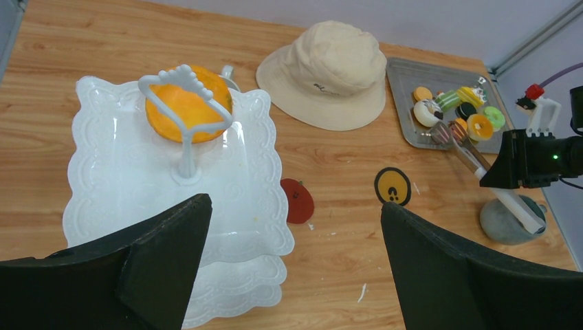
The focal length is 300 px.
### how far away is point (405, 255) from the camera in this shot
114 mm

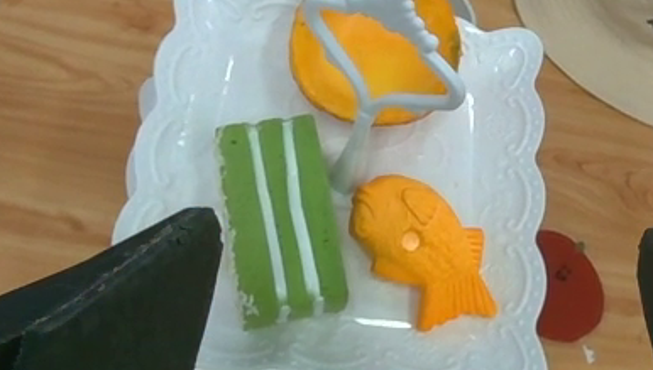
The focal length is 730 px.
### how far away is point (398, 53) from the camera in this shot
263 mm

